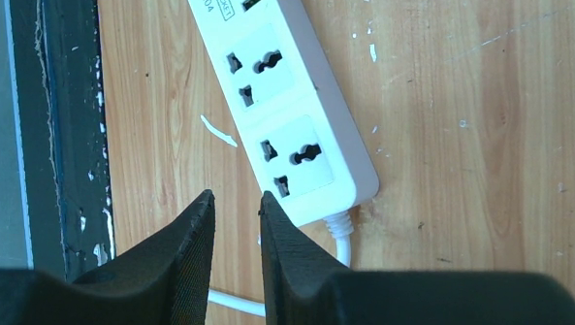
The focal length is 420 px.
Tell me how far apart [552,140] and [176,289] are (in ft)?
0.549

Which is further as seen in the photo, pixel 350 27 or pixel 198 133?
pixel 198 133

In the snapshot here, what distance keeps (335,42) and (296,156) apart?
6.5 centimetres

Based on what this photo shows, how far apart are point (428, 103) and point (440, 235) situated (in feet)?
0.205

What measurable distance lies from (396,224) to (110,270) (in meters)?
0.163

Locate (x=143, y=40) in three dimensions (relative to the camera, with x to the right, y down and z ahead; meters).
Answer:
(-0.102, -0.087, 0.285)

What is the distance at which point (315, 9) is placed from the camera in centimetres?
22.2

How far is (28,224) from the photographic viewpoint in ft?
1.246

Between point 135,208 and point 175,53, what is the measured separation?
11.9 centimetres

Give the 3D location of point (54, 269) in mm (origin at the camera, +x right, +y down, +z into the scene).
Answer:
(-211, 97, 363)

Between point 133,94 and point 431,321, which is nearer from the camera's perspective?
point 431,321

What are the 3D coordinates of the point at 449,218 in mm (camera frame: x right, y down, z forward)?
(75, 26, 202)

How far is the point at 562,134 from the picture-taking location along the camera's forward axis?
0.178 metres

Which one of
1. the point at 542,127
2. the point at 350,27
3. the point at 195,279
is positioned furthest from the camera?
the point at 350,27

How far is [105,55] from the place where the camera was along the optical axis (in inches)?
12.06

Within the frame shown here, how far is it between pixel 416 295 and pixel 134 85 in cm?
29.5

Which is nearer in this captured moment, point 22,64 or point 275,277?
point 275,277

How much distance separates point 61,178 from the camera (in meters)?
0.348

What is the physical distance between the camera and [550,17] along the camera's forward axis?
0.573 ft

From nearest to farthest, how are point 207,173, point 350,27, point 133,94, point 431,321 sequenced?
point 431,321 < point 350,27 < point 207,173 < point 133,94

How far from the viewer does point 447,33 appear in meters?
0.193

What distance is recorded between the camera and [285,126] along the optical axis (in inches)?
8.02

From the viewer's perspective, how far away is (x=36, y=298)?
3.5 centimetres
